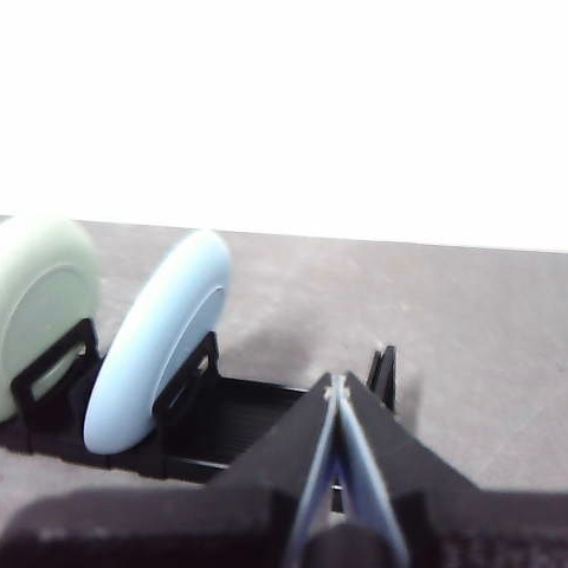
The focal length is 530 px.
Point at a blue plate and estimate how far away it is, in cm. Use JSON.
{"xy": [157, 343], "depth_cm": 36.1}
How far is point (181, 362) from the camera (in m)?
0.442
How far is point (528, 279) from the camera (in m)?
0.715
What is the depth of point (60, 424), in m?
0.462
